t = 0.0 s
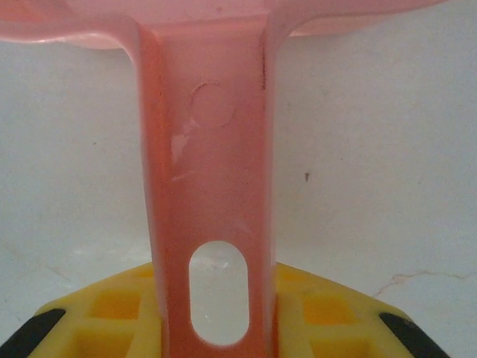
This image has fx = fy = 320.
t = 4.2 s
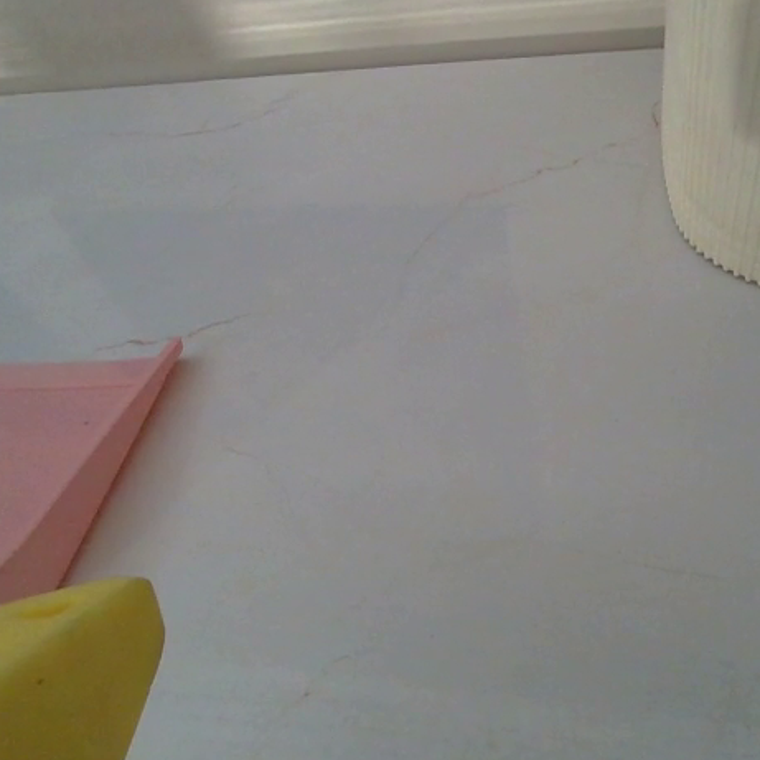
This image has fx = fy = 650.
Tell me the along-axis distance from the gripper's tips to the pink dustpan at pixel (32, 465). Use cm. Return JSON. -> {"answer_cm": 11.6}
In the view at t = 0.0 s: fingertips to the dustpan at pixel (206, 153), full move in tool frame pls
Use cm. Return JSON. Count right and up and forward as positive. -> {"right_cm": -0.4, "up_cm": 4.2, "forward_cm": -0.6}
